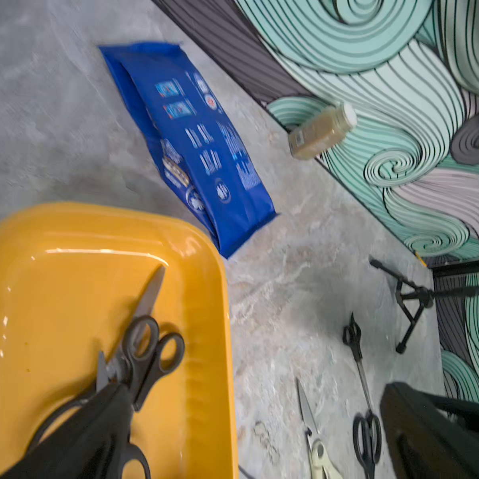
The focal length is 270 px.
| fingertips to the scissors @ 320,461 | 14 in |
